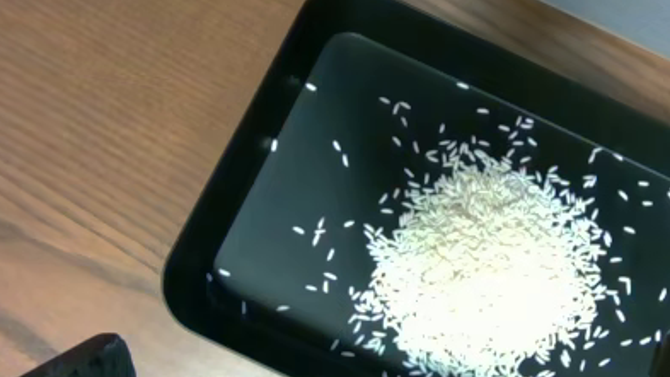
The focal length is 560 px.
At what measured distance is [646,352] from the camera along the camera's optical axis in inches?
11.21

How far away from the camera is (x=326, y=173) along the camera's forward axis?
305 mm

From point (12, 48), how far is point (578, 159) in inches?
12.71

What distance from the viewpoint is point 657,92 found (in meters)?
0.308

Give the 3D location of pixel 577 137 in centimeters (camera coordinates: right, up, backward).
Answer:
(13.8, 2.9, -30.1)

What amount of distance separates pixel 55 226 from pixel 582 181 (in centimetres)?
28.5

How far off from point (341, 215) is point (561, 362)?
0.140 m

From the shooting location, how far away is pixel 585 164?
0.299 m

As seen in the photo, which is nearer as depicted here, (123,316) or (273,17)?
(123,316)

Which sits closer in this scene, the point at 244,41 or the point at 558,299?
the point at 558,299

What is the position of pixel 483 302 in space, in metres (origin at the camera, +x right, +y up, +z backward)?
(0.079, -0.061, -0.291)

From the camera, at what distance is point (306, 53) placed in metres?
0.304

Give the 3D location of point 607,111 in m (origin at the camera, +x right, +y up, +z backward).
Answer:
(0.147, 0.041, -0.283)

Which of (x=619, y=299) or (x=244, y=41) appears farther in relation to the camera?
(x=244, y=41)

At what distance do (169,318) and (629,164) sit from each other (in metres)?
0.264

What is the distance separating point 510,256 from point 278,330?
0.422 ft

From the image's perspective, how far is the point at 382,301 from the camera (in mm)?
293

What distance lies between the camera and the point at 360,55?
313 millimetres

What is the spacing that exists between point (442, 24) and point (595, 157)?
0.116 m

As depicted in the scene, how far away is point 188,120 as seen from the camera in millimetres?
314

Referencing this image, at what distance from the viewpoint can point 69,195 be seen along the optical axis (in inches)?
12.20
